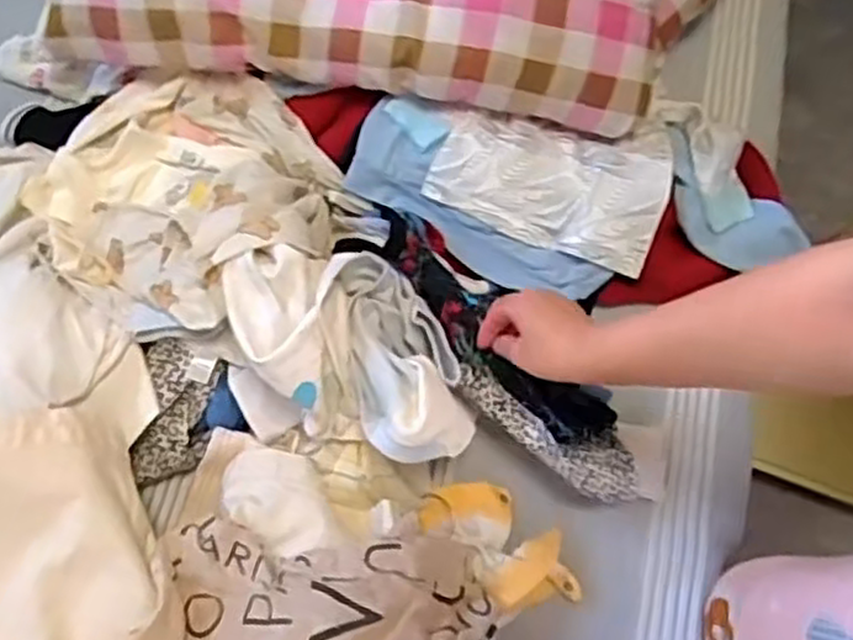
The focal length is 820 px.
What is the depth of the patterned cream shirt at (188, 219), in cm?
76.1
